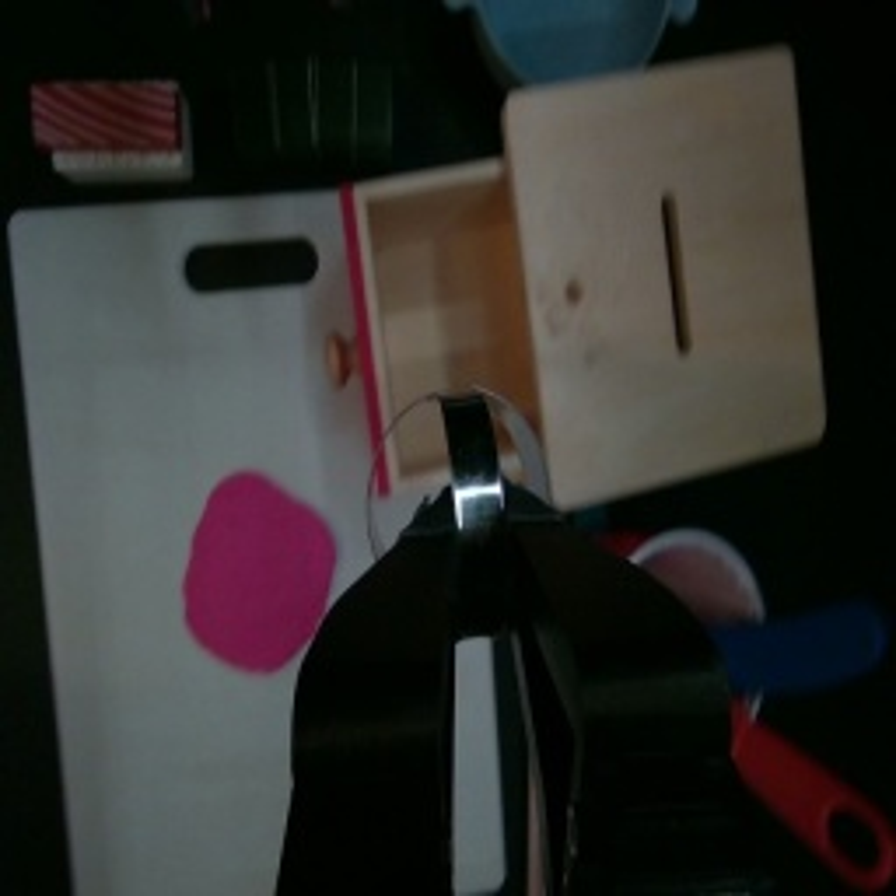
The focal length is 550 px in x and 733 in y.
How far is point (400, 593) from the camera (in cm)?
9.0
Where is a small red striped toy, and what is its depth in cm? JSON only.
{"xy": [113, 117], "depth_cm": 31.0}
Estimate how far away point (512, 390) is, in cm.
36.3
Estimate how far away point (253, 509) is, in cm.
34.5
